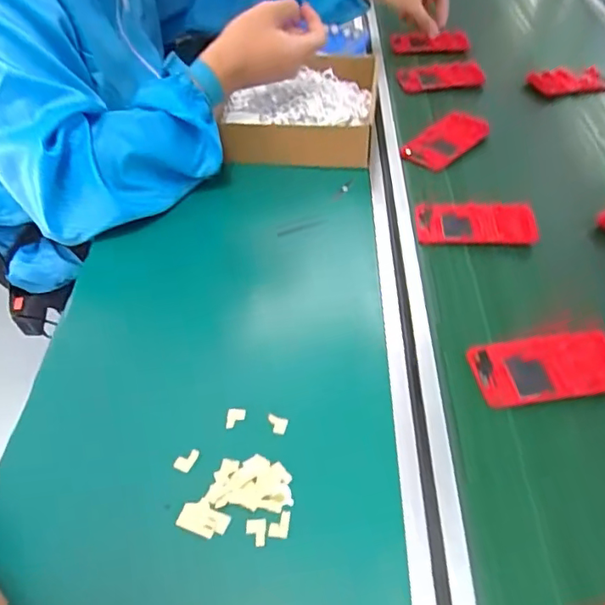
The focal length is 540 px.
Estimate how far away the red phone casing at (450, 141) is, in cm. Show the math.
Edge pixels: (414, 164), (479, 117)
Real size ≈ 10.3 cm
Size in pixels = √((479 - 414)² + (164 - 117)²) = 80 px
Depth = focal length · real size / size in pixels = 540 · 10.3 / 80 = 69.5 cm
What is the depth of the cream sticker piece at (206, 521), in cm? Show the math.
Edge pixels: (182, 508), (226, 530)
Real size ≈ 3.4 cm
Size in pixels = √((226 - 182)² + (530 - 508)²) = 49 px
Depth = focal length · real size / size in pixels = 540 · 3.4 / 49 = 37.5 cm
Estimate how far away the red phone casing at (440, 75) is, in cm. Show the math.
Edge pixels: (397, 81), (484, 73)
Real size ≈ 13.3 cm
Size in pixels = √((484 - 397)² + (81 - 73)²) = 87 px
Depth = focal length · real size / size in pixels = 540 · 13.3 / 87 = 82.6 cm
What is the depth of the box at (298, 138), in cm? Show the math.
Edge pixels: (220, 122), (372, 121)
Real size ≈ 19.9 cm
Size in pixels = √((372 - 220)² + (122 - 121)²) = 152 px
Depth = focal length · real size / size in pixels = 540 · 19.9 / 152 = 70.7 cm
